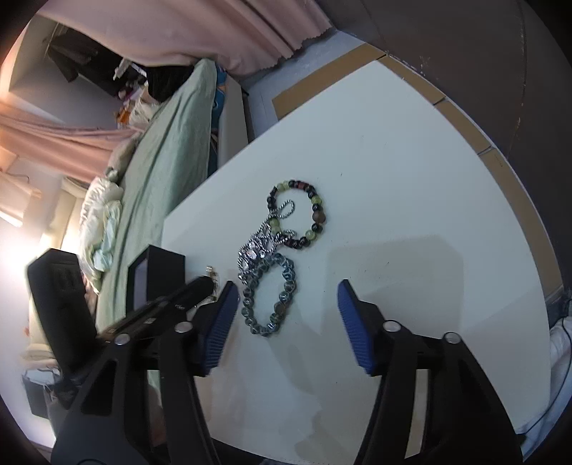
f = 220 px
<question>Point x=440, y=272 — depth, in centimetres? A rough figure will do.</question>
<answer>11 cm</answer>
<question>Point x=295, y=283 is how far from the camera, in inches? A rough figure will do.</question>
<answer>7 in</answer>
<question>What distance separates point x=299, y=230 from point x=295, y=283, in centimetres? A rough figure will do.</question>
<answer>5 cm</answer>
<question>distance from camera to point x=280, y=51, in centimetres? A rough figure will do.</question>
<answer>113 cm</answer>
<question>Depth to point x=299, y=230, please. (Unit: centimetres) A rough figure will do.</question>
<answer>19 cm</answer>
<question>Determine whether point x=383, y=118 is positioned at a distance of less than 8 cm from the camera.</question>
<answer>no</answer>
